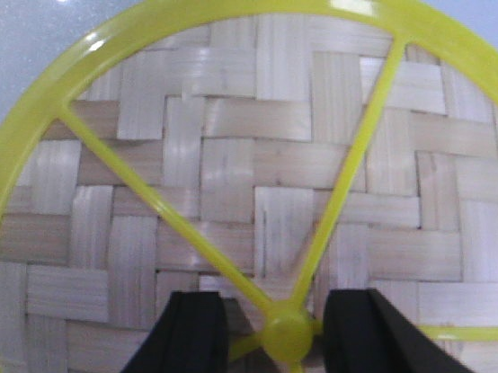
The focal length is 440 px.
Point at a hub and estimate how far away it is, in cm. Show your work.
Position in the image: (287, 333)
Endpoints: (280, 360), (295, 309)
Span in the image = sqrt((295 - 280)**2 + (360 - 309)**2) = 53 px
Physical span ~ 1.4 cm
Depth = focal length * physical span / span in the image = 440 * 1.4 / 53 = 11.6 cm
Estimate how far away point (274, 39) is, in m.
0.141
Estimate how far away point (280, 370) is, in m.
0.129
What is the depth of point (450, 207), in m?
0.138
